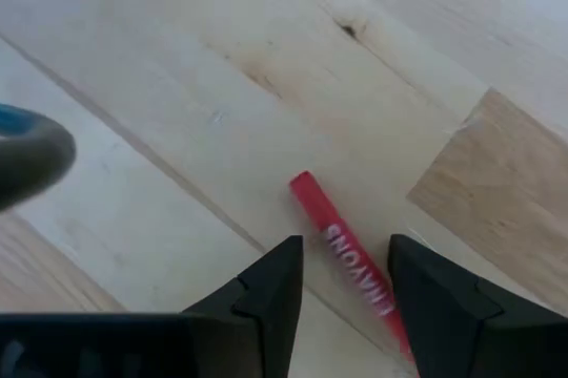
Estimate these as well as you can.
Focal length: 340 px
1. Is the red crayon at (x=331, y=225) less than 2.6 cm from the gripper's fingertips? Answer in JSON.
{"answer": true}
